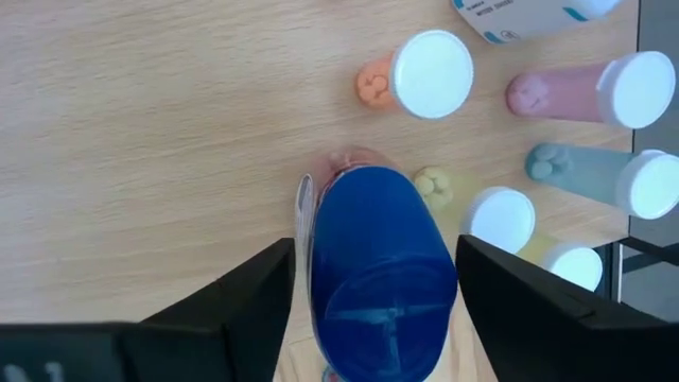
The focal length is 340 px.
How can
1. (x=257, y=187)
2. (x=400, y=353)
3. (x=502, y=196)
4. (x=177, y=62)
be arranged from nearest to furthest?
(x=400, y=353), (x=502, y=196), (x=177, y=62), (x=257, y=187)

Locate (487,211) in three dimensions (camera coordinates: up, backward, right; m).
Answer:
(-0.007, -0.122, 0.050)

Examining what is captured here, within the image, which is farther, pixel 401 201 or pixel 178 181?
pixel 178 181

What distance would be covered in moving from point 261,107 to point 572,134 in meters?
0.168

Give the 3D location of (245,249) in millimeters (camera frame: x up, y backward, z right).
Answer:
(-29, -171, -49)

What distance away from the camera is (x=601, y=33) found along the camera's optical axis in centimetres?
17.8

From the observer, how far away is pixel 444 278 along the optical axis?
0.089 metres

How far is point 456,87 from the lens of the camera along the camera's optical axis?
107mm

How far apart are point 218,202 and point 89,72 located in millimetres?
73

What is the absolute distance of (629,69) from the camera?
11.8cm

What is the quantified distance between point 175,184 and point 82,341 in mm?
132

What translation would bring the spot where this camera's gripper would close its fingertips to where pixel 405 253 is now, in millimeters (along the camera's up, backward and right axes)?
(3, 24, 5)

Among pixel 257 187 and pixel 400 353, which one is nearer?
pixel 400 353

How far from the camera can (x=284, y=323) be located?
0.097m

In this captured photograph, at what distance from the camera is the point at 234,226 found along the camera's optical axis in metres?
0.167

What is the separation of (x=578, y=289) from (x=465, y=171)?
0.119 metres

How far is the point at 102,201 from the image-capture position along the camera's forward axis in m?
0.152

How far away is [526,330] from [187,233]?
5.75 inches

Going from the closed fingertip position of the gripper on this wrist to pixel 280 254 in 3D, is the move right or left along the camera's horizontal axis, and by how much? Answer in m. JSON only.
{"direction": "left", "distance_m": 0.027}

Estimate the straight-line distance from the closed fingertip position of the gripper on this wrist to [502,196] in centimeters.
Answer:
5.0

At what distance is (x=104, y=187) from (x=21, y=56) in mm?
57

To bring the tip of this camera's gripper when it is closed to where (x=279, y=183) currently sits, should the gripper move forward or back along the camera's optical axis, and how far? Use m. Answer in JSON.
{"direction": "forward", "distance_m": 0.057}

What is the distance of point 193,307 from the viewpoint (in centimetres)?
6.3

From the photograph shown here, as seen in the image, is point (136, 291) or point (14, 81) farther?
point (136, 291)

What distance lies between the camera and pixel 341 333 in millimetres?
87

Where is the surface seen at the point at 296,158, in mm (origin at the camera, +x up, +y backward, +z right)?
(16, -164, -23)

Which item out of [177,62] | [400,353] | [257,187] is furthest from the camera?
[257,187]
